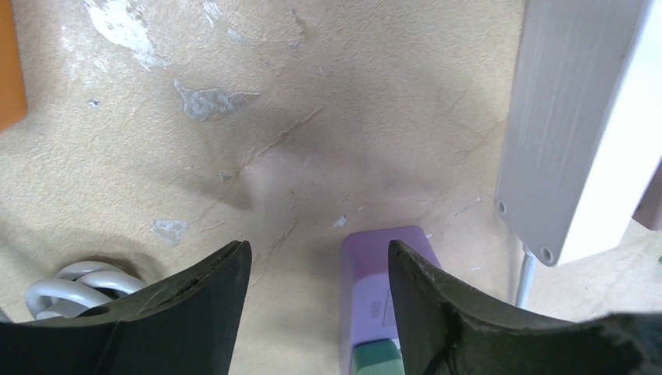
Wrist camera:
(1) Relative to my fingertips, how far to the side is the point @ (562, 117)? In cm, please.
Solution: 9.4 to the right
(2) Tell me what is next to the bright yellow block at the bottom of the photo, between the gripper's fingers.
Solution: The block there is purple, not yellow, and it has a green part at its lower end.
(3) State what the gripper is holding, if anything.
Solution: Nothing that can be seen
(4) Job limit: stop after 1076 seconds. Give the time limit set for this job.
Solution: 1076 seconds
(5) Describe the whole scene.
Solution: Two black gripper fingers reach in from the bottom over a worn, tan surface with pale, scuffed patches. A purple and green object sits near the fingers, with a coil of pale cord or tubing at the lower left. A long white and grey object is at the upper right, and part of an orange object shows at the left edge.
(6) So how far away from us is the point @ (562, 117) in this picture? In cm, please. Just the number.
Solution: 12.6
